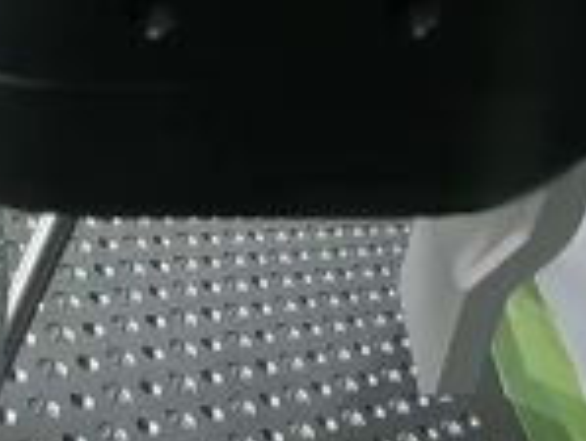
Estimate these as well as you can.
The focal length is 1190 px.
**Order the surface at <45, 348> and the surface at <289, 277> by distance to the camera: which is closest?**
surface at <45, 348>

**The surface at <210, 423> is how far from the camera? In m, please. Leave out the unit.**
0.344

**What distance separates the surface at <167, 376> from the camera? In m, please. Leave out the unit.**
0.356

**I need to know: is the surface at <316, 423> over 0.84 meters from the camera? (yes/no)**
No.

